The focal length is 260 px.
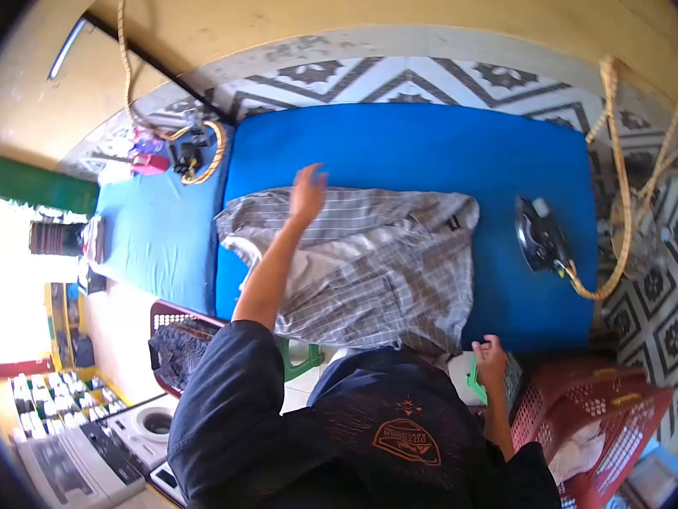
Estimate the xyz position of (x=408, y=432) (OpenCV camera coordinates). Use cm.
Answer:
(7.5, 20.2, 23.9)

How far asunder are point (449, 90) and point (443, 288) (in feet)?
1.71

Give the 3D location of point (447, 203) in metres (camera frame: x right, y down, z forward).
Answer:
(0.265, -0.125, 0.595)

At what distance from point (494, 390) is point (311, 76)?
86.2 cm

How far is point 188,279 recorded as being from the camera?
81.5cm

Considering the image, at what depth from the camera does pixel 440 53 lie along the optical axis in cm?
42.0

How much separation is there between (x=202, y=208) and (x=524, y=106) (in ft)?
3.51

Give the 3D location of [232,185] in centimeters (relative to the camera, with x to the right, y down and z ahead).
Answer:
(-35.5, -22.4, 79.9)

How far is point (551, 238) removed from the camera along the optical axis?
1.626 feet

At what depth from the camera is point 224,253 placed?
764 mm

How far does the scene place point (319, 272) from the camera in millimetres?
698

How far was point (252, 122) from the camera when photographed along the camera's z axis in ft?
2.58

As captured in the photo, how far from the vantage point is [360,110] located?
73.3 cm

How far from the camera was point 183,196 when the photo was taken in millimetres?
838

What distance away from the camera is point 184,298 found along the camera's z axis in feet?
2.67

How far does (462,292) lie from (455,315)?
0.06 metres
